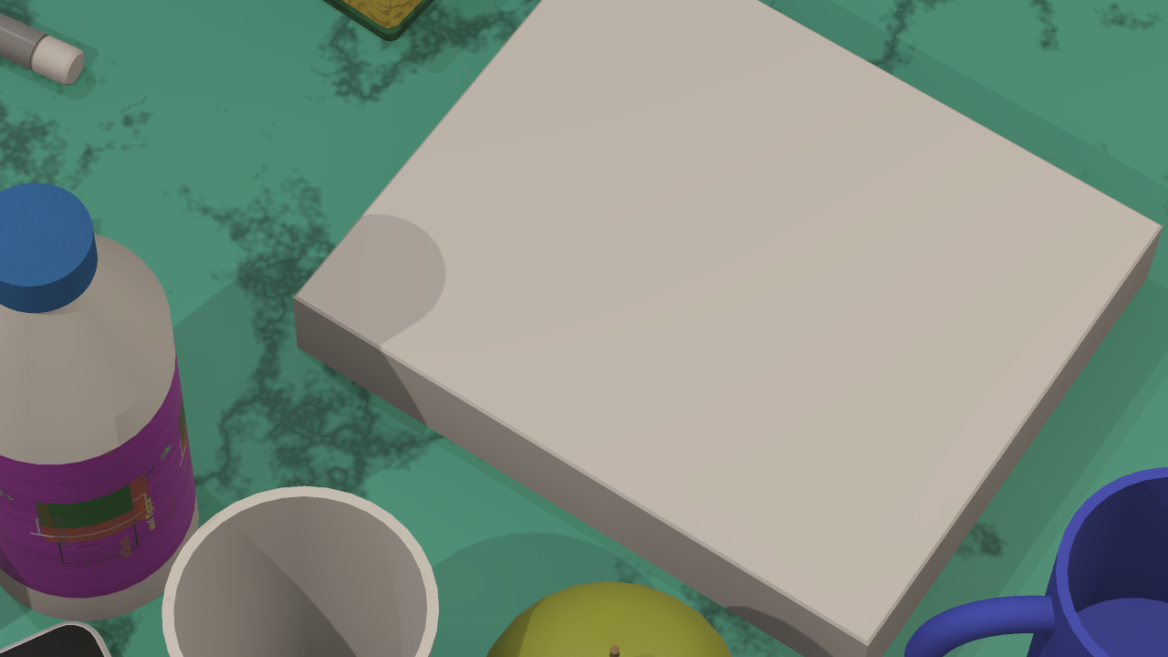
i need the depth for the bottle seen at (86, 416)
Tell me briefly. The depth is 0.954 metres.
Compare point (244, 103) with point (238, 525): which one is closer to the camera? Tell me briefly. I'd say point (238, 525).
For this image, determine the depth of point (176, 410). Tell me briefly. Around 0.994 metres.
